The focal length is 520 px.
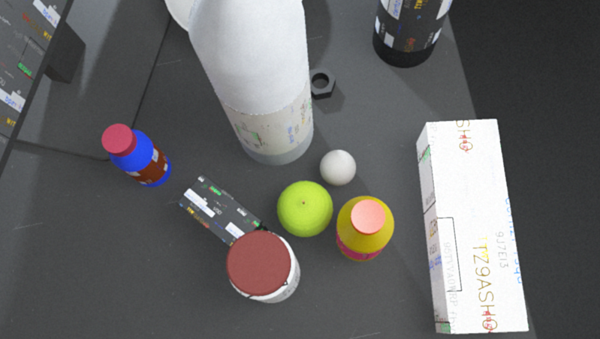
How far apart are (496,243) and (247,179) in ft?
0.900

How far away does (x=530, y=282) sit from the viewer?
1.375m

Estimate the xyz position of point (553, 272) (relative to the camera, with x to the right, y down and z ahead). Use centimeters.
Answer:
(67.1, 27.3, 137.9)

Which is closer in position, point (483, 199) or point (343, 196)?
point (483, 199)

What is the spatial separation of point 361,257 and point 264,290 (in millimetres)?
126

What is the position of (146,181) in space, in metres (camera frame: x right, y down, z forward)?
(-0.169, 0.013, 0.577)

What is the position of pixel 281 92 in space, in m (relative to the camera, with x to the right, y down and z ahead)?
(-0.015, -0.063, 0.426)

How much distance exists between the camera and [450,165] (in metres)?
0.523

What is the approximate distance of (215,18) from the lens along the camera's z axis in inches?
13.85

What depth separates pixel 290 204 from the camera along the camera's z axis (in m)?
0.534

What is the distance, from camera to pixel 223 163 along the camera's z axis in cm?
60.6

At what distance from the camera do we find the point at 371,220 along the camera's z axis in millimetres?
461

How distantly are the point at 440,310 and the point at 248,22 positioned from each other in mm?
338

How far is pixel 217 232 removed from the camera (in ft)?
1.685

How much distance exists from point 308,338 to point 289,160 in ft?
0.637

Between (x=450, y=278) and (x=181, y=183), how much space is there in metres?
0.312

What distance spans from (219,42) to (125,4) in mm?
360

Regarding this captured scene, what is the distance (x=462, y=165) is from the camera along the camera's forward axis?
0.522 meters

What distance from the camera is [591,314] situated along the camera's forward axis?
4.413 feet
